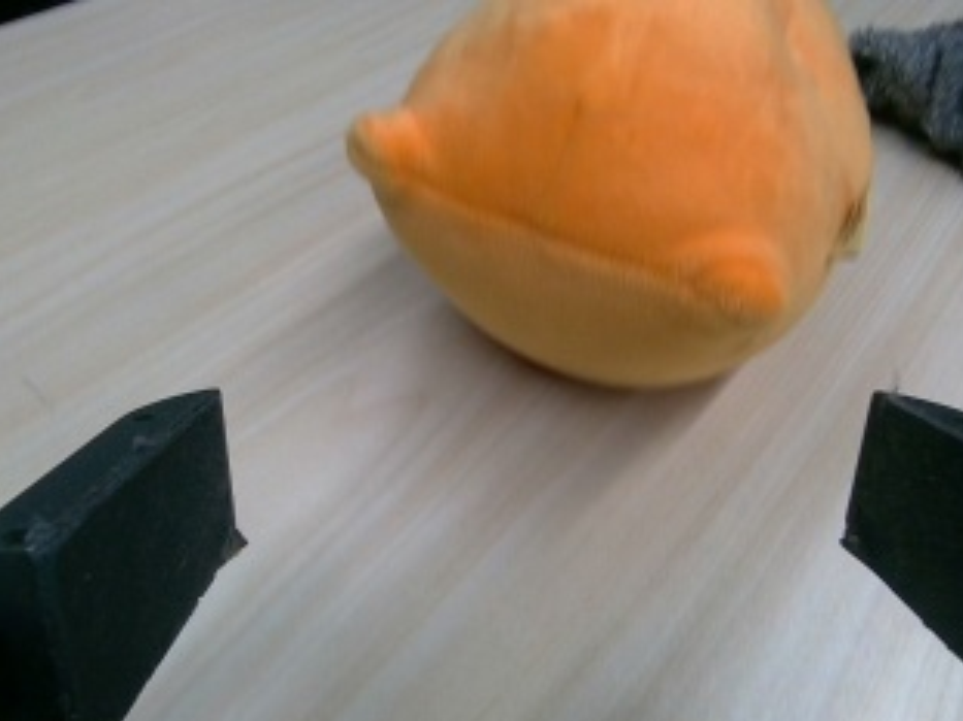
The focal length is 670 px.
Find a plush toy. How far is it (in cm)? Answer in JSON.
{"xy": [627, 187], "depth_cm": 13.7}
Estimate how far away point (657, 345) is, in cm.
15.2
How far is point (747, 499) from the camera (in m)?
0.18
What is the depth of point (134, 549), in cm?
7.0
